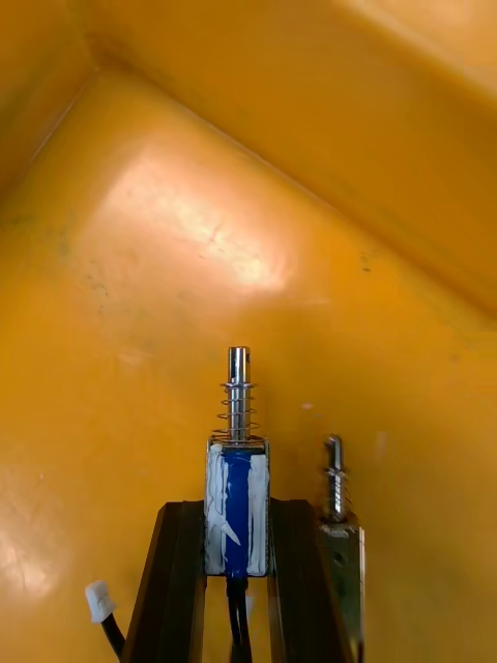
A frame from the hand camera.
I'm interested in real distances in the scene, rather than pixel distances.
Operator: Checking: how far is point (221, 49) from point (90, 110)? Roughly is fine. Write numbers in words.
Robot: six centimetres
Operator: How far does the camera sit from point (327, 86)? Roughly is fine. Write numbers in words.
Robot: eight centimetres
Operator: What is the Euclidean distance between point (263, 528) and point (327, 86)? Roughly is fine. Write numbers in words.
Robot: ten centimetres
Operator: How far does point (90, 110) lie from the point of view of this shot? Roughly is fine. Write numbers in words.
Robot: thirteen centimetres
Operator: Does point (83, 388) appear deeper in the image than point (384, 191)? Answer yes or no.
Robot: yes
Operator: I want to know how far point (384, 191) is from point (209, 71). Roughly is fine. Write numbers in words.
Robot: five centimetres
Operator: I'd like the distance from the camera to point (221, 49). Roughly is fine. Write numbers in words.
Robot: nine centimetres
